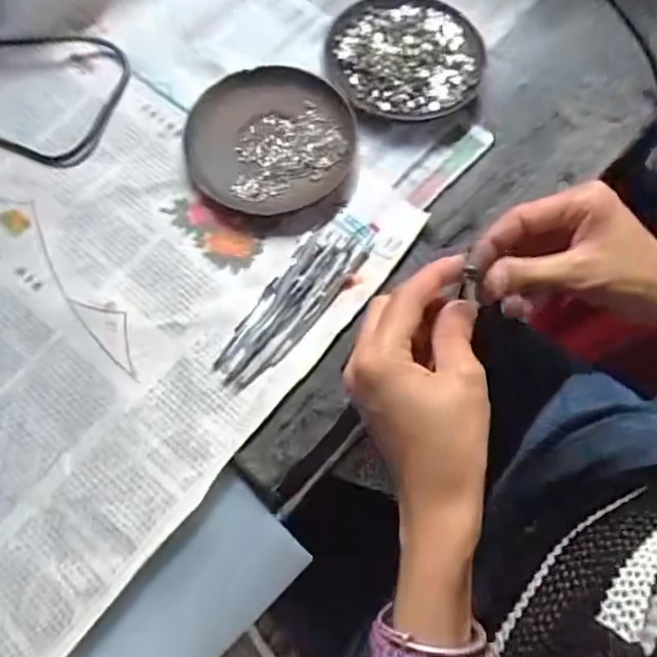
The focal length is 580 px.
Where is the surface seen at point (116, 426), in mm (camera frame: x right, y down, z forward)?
(-123, 57, 333)

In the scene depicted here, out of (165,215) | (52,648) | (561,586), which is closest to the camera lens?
(52,648)

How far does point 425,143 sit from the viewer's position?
0.394 meters

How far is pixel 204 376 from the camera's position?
34.5cm

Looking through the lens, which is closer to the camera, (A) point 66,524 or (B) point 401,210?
(A) point 66,524

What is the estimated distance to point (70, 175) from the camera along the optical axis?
1.268 ft

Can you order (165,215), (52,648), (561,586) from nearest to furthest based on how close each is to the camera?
(52,648) < (561,586) < (165,215)

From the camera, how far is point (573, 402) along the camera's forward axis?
1.528ft

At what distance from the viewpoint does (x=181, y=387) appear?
343 mm

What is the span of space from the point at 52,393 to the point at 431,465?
22.8 centimetres

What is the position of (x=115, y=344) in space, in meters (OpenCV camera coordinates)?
(-0.129, 0.010, 0.349)

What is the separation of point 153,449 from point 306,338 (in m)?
0.109

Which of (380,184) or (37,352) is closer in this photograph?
(37,352)

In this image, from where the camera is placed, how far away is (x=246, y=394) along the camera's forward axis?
34.0cm

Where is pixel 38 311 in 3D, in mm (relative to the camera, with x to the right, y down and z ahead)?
(-179, -11, 355)

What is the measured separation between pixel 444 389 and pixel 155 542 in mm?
177

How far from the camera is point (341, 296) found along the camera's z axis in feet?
1.175

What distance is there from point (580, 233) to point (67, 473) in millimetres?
312

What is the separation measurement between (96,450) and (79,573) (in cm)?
6.4

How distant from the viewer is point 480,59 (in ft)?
1.344

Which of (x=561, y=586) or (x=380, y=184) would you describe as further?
(x=380, y=184)

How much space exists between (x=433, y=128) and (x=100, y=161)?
0.227 m

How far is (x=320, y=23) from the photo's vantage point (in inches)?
16.73
